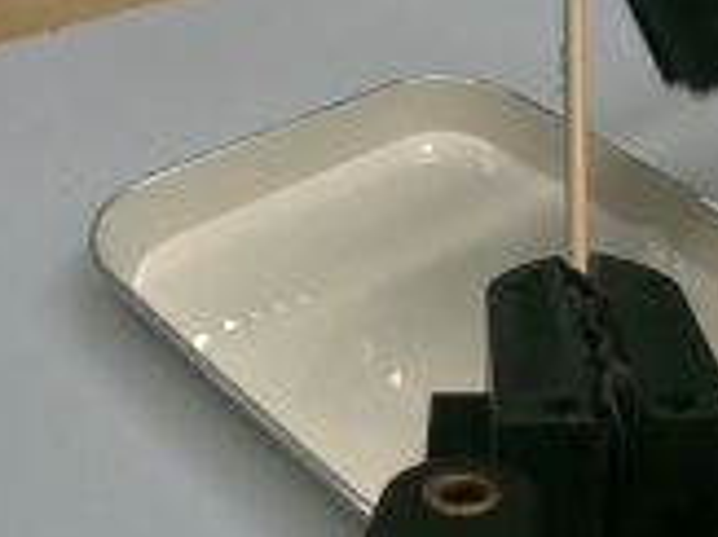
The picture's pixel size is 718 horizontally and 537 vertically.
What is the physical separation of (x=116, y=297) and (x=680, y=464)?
211 mm

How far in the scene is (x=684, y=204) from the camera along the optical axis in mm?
278

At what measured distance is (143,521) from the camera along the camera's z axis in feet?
0.685

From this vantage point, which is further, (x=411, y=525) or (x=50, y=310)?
(x=50, y=310)

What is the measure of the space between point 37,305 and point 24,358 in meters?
0.020

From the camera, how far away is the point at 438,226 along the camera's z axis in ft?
0.952

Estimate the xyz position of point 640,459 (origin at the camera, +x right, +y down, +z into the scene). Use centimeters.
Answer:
(2.3, 1.5, 7.4)

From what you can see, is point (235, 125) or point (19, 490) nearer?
point (19, 490)

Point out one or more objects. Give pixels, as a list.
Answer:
- shallow white tray (213, 354)

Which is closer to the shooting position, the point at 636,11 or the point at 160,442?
the point at 636,11

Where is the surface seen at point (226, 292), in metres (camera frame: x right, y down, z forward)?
(-0.034, 0.007, 0.265)

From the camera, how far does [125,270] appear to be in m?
0.263

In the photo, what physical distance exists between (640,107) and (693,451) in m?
0.303

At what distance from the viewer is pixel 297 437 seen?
8.67 inches

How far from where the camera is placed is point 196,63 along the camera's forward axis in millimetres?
365

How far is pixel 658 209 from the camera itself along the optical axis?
0.285 meters

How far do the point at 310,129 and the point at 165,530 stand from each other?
14.0 centimetres

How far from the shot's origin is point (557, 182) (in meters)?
0.309
